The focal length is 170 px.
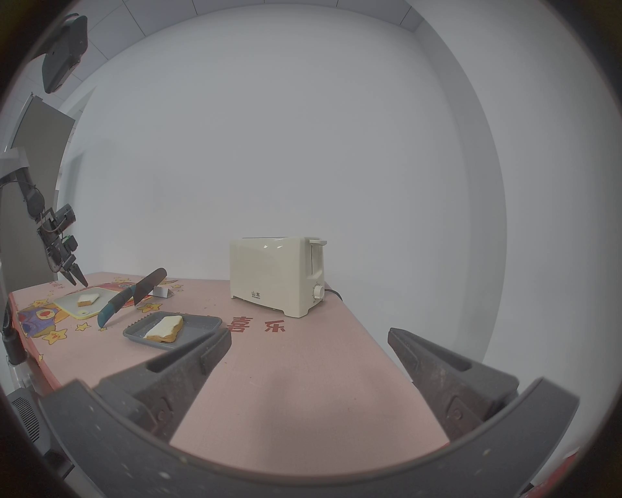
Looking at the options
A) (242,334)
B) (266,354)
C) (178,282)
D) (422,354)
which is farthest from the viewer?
(178,282)

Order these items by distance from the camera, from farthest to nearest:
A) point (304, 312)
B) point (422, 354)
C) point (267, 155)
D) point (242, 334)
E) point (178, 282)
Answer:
point (267, 155), point (178, 282), point (304, 312), point (242, 334), point (422, 354)

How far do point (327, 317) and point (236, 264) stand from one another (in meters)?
0.251

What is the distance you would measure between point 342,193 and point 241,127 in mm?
517

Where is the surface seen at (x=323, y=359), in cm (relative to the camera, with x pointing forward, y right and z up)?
(19.9, 1.8, -14.5)

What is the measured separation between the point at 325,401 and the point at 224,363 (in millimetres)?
133

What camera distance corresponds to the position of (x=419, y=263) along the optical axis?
70.9 centimetres

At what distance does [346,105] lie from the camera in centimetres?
63.5

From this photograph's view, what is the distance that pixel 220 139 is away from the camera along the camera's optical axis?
22.92 inches

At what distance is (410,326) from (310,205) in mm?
753

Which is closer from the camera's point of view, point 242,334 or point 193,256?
point 242,334

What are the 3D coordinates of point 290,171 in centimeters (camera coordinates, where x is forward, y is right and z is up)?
(62.3, -7.7, 30.6)

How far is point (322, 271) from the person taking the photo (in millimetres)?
409

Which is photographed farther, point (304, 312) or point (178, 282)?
point (178, 282)

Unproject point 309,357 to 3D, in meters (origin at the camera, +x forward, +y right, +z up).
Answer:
(0.203, -0.001, -0.145)

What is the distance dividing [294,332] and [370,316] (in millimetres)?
532

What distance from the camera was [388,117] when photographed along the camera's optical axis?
662 millimetres

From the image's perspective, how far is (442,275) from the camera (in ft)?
2.401

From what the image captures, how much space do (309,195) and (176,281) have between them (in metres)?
0.614

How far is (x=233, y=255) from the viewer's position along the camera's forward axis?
1.322ft

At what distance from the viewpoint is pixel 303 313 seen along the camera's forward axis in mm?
327

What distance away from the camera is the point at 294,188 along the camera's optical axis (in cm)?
62.8

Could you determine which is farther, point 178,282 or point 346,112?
point 346,112
